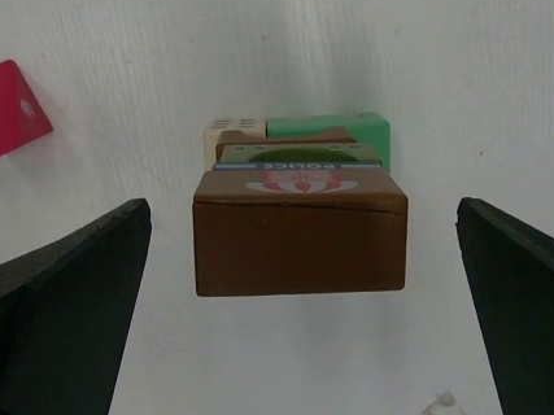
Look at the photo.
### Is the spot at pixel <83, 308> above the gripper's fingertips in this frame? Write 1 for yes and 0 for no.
0

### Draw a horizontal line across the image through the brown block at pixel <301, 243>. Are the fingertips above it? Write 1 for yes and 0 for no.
1

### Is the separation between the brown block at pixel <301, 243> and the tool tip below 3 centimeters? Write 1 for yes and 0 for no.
1

